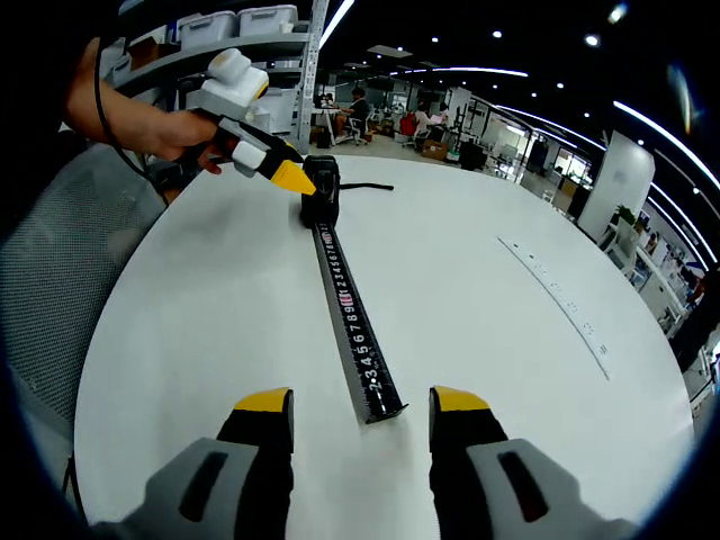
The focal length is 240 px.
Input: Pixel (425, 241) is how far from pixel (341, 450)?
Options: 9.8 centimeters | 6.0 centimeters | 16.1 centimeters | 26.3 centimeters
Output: 26.3 centimeters
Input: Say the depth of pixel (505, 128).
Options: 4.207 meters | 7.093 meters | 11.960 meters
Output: 4.207 meters
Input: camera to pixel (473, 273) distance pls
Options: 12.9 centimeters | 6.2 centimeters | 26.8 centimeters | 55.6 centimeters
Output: 26.8 centimeters
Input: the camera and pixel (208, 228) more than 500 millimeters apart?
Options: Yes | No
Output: No
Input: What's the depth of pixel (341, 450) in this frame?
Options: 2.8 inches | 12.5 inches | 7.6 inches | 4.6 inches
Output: 4.6 inches
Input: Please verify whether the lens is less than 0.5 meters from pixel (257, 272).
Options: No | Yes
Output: Yes
